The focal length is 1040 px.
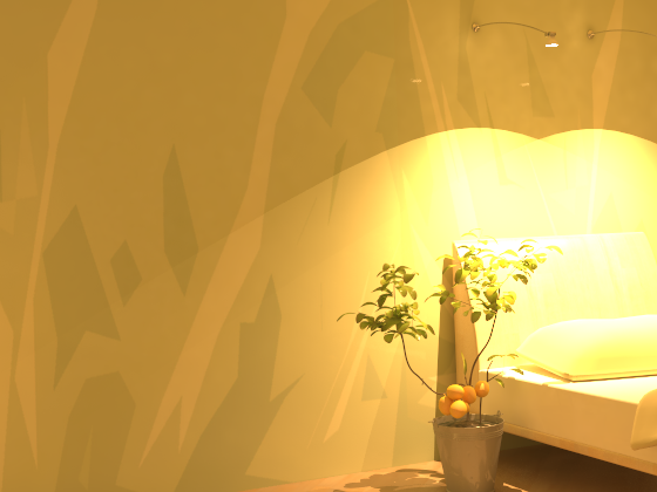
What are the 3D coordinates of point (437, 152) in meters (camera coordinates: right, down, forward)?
(0.45, -0.39, 4.28)

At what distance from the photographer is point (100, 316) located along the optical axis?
3689 mm

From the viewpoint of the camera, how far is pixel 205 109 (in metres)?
3.85

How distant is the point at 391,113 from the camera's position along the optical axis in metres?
4.19

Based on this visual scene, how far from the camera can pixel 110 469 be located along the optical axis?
3.71m

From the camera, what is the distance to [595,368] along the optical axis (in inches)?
148

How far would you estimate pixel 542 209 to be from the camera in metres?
4.52

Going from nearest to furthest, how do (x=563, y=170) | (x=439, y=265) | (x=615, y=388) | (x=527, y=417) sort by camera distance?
(x=615, y=388) < (x=527, y=417) < (x=439, y=265) < (x=563, y=170)

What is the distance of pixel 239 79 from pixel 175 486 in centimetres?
152

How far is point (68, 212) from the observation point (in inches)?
143

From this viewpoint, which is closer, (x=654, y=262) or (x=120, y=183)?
(x=120, y=183)

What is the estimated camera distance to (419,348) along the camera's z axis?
168 inches

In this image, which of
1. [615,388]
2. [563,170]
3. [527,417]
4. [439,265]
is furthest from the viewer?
[563,170]

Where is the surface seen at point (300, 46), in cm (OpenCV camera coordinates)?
(-11, -78, 401)

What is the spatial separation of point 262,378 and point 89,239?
0.84 meters

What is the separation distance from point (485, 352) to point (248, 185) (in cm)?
115

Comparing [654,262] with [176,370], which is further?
[654,262]

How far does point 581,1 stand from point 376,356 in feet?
6.10

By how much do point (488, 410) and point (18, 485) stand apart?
68.8 inches

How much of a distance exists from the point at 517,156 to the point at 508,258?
1.53 ft

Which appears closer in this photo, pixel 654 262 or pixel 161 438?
pixel 161 438

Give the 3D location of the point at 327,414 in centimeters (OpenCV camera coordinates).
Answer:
(0, 65, 408)

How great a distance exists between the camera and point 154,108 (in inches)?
148
